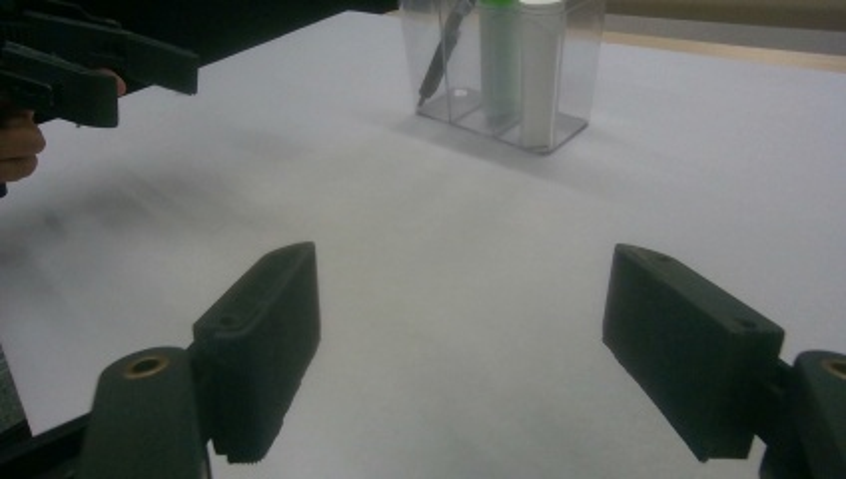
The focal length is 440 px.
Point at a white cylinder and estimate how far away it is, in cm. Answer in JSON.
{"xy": [539, 76], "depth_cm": 25.3}
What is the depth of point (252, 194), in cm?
29.2
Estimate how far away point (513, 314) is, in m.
0.193
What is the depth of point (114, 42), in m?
0.243
